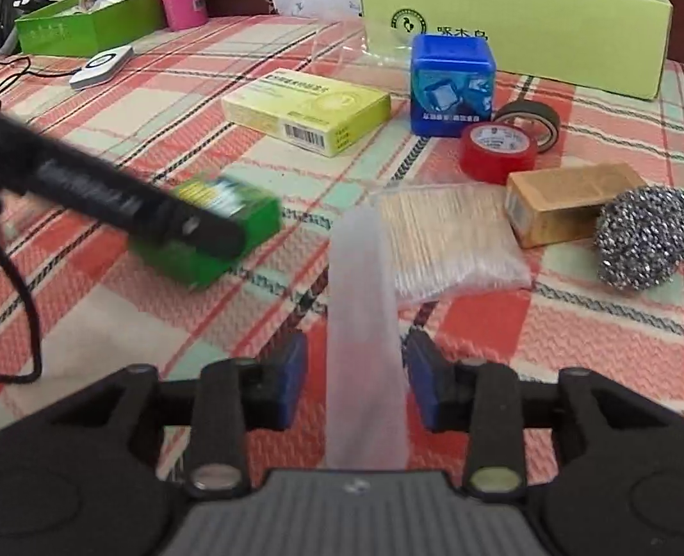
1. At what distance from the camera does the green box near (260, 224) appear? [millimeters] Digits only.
230
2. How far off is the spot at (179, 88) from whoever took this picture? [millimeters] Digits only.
417
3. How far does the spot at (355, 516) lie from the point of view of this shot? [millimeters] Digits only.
53
